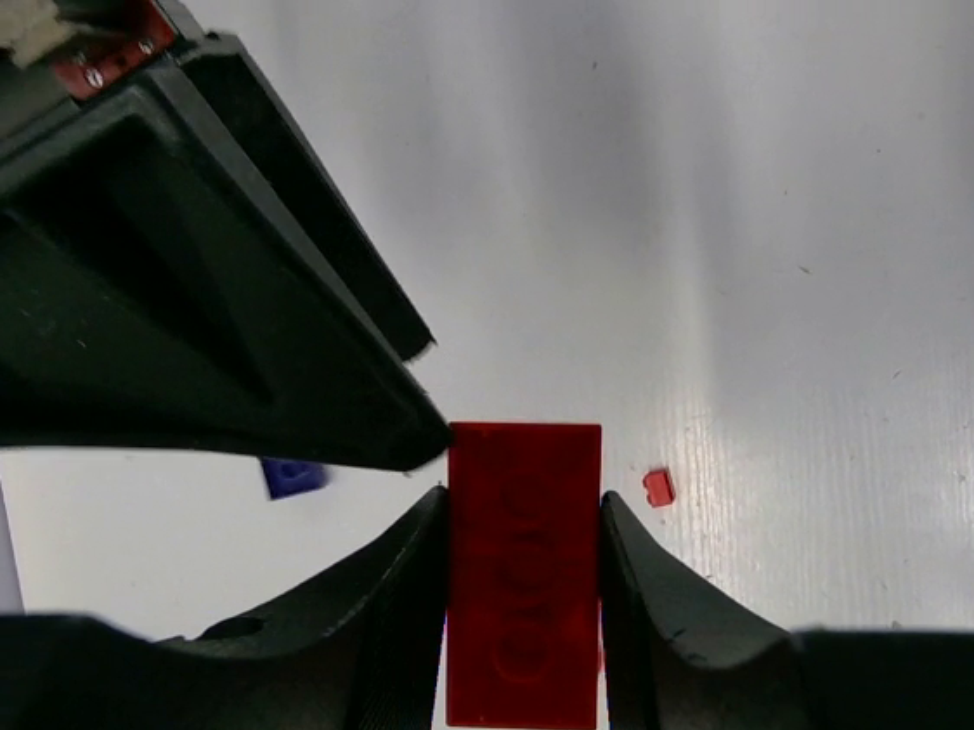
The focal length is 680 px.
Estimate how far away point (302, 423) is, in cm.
12.1
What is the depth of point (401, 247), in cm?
36.4
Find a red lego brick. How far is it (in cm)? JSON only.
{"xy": [525, 481], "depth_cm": 14.4}
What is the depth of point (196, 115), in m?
0.09
